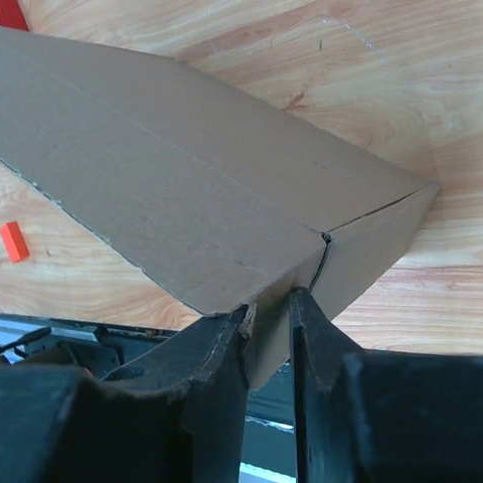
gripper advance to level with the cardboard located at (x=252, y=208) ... 29 millimetres.
